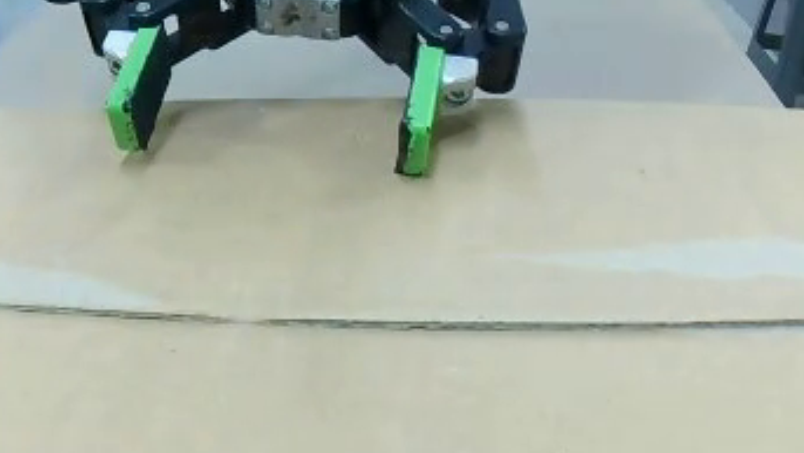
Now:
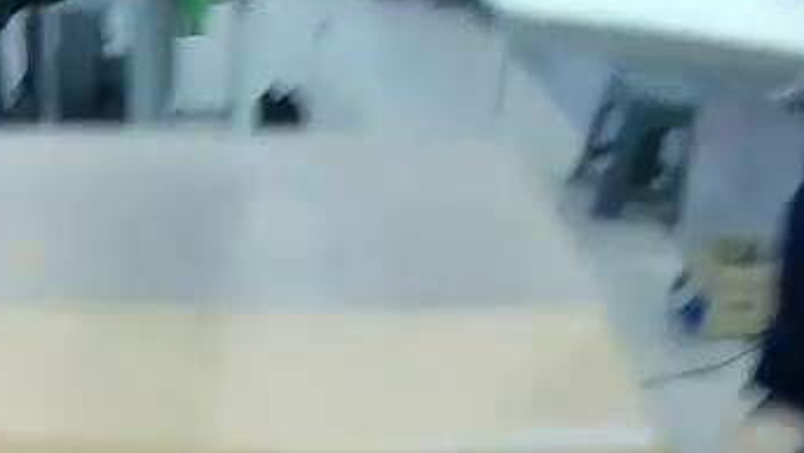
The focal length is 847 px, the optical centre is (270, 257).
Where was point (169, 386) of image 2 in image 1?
[235, 177]
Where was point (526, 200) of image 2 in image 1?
[700, 36]
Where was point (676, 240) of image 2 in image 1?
out of view
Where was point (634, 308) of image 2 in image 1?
out of view
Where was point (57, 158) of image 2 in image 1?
hidden
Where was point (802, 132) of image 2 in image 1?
out of view
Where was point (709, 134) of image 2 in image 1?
out of view
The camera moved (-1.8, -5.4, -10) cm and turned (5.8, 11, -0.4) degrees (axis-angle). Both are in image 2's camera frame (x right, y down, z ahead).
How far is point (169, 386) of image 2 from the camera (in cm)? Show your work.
Match in image 1: (235, 177)
Lens distortion: small
With the camera's turn undone = (235, 177) rotated by (-5.8, -11, 0.4) degrees = (69, 261)
Shift in y = 261 - 386 = -125 px
Pixels from centre = 261 - 257 = 4 px
Depth = (focal length * move down - pixels from centre * move ahead) / shift = (847 * (-5.4) - 4 * (-10)) / (-125) = (-4573.8 - (-40)) / (-125) = -4533.8 / (-125) = 36.3 cm
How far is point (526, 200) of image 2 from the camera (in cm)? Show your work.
Match in image 1: (700, 36)
Lens distortion: too large to triangulate
Estimated depth ~ 75.0 cm
